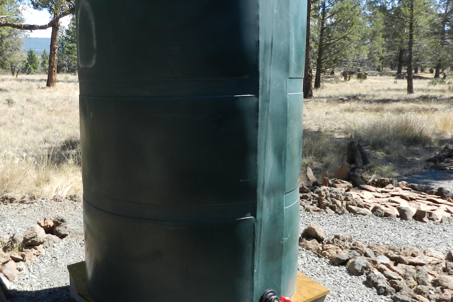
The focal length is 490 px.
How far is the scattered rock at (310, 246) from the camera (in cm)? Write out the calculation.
Opposite edges: (299, 241), (321, 250)
Physical span ≈ 18.5 cm
Apparent span = √((321 − 299)² + (250 − 241)²) = 24 px
Distance from the camera = focal length × physical span / apparent span = 490 × 18.5 / 24 = 377.7 cm
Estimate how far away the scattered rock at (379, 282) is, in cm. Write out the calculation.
Opposite edges: (367, 274), (394, 293)
Physical span ≈ 21.6 cm
Apparent span = √((394 − 367)² + (293 − 274)²) = 33 px
Distance from the camera = focal length × physical span / apparent span = 490 × 21.6 / 33 = 320.7 cm
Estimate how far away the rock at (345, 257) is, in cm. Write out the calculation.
Opposite edges: (332, 263), (355, 250)
Physical span ≈ 20.0 cm
Apparent span = √((355 − 332)² + (263 − 250)²) = 26 px
Distance from the camera = focal length × physical span / apparent span = 490 × 20.0 / 26 = 376.9 cm
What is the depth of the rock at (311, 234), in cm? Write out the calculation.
Opposite edges: (301, 233), (324, 233)
Physical span ≈ 19.8 cm
Apparent span = 324 − 301 = 23 px
Distance from the camera = focal length × physical span / apparent span = 490 × 19.8 / 23 = 421.8 cm
